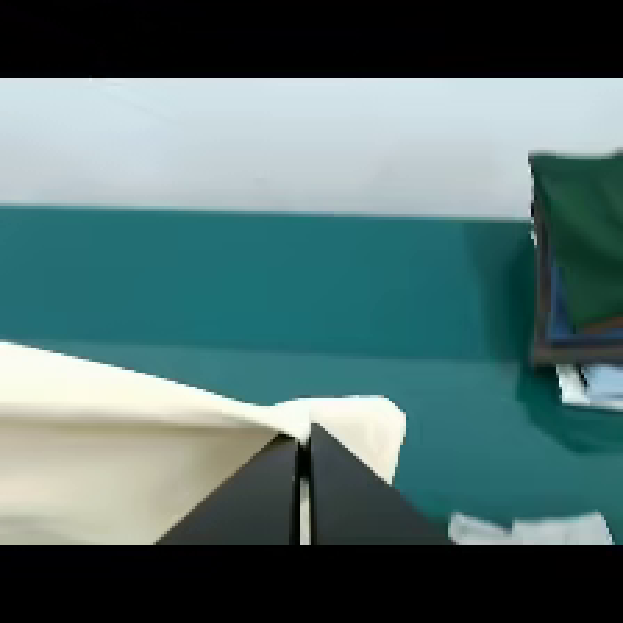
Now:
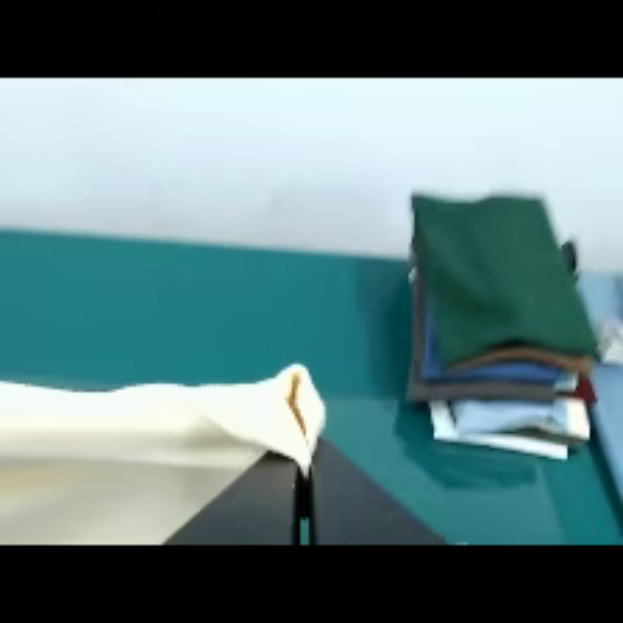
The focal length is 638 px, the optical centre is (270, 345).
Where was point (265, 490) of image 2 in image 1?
on the gripper
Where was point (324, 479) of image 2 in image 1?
on the gripper
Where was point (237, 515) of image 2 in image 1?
on the gripper
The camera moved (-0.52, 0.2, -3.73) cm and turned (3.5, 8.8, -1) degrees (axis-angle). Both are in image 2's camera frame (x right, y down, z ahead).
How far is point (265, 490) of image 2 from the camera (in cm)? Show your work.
In image 1: it moves with the camera, so can't triangulate
Depth by eye: about 12.3 cm
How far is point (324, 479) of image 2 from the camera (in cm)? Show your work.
In image 1: it moves with the camera, so can't triangulate
Depth by eye: about 12.9 cm
